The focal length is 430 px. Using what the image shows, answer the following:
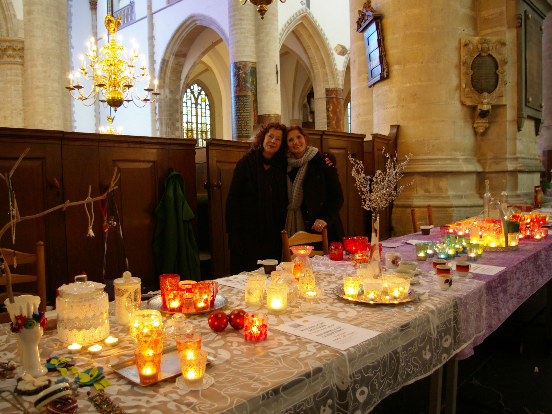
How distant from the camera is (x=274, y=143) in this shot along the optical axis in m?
2.97

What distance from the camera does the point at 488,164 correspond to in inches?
225

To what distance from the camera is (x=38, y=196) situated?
3.09 meters

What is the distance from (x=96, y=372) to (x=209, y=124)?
18597 millimetres

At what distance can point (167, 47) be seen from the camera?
13.9m

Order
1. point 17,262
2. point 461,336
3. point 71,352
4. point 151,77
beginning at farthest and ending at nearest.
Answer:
point 151,77, point 17,262, point 461,336, point 71,352

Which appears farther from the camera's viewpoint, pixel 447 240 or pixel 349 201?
pixel 349 201

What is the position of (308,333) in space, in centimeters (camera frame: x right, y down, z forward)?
(10, 38, 131)

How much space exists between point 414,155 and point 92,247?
13.1ft

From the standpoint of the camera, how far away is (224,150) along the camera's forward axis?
14.2 feet

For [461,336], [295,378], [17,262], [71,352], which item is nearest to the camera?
[295,378]

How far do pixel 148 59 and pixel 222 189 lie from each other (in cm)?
1172

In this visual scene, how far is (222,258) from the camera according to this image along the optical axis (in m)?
4.39

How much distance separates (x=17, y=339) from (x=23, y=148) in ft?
7.77

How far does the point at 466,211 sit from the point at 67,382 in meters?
5.38

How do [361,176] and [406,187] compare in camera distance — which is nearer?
[361,176]

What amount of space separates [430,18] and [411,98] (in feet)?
3.14

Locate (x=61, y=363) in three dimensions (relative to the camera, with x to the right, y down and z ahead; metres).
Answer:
(-0.55, 0.40, 1.10)

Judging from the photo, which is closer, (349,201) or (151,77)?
(349,201)

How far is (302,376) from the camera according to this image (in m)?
1.05

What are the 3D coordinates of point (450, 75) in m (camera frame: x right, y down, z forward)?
(2.14, -1.62, 5.39)

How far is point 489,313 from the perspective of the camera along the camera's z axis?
1.94 metres

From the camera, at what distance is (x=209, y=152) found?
13.5 feet
